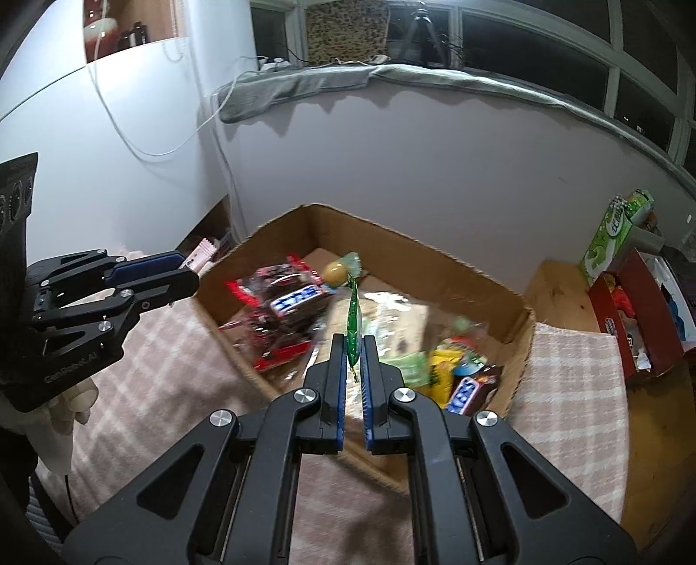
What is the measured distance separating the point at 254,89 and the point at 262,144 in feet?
0.505

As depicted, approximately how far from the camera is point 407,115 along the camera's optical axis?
48.4cm

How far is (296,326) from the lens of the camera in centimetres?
21.7

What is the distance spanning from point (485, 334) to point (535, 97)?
1.692 feet

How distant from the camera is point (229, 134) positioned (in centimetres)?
60.4

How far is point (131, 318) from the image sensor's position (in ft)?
0.335

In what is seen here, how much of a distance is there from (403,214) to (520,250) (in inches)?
13.74

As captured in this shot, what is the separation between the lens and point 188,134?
1.728 ft

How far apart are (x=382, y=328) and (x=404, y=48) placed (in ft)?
3.597

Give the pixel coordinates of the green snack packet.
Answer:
[353,324]

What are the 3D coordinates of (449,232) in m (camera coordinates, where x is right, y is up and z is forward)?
(0.261, 0.111, 0.660)

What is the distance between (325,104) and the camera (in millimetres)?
506

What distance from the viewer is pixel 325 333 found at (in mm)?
212

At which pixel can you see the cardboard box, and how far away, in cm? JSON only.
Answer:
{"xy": [500, 304], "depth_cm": 20.0}

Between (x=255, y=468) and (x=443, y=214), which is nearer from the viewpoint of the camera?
(x=255, y=468)

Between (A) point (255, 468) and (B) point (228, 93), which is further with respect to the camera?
(B) point (228, 93)

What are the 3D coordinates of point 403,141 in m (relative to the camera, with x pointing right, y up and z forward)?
(0.118, 0.292, 0.529)

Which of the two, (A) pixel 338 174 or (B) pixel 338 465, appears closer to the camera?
(B) pixel 338 465

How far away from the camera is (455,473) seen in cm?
4.2
